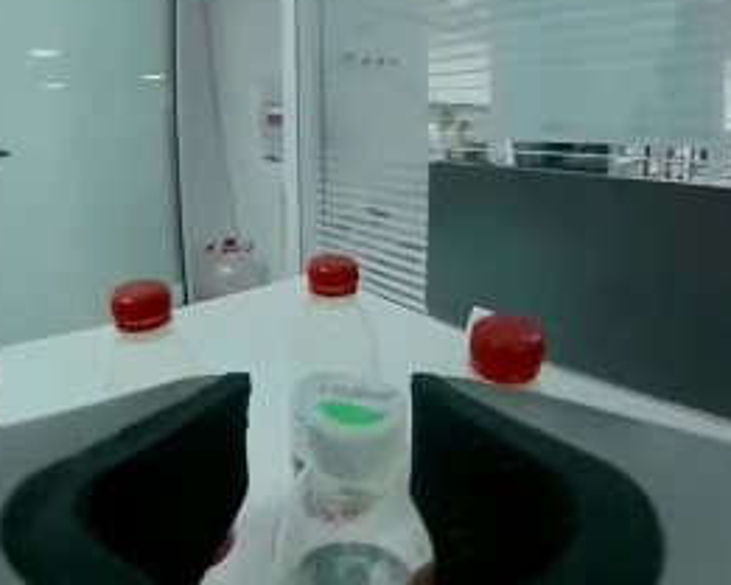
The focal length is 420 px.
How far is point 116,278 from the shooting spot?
1468 millimetres

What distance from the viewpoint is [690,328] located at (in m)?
0.412

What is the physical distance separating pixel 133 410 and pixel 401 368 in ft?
1.615

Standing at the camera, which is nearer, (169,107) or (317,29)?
(317,29)

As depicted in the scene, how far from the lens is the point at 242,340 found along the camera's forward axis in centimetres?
62.4

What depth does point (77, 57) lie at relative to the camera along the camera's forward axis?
3.596 ft

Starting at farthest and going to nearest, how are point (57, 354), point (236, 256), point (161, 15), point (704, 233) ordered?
point (236, 256), point (161, 15), point (57, 354), point (704, 233)

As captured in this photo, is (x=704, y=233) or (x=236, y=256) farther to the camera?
(x=236, y=256)

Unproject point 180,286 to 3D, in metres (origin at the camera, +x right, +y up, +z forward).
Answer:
(-0.767, -0.002, 1.691)

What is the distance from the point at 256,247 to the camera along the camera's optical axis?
2.075m

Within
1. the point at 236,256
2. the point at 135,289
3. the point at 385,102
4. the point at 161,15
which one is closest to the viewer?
the point at 135,289

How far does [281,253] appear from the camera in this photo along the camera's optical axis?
2133 mm

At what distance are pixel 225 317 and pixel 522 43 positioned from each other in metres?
0.621

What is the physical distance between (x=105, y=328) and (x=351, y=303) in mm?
538

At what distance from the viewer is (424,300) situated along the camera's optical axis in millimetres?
722

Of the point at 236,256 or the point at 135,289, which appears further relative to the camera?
the point at 236,256

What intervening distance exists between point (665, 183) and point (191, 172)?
181.4 cm

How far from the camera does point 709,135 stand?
392 mm

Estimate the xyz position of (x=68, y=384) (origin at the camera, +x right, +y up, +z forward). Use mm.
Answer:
(-368, -138, 478)

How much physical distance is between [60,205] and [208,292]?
32.94 inches

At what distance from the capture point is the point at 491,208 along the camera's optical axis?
1.781 ft

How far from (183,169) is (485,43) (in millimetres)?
1378

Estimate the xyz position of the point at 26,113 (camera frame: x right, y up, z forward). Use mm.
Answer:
(-1109, 520, 1033)
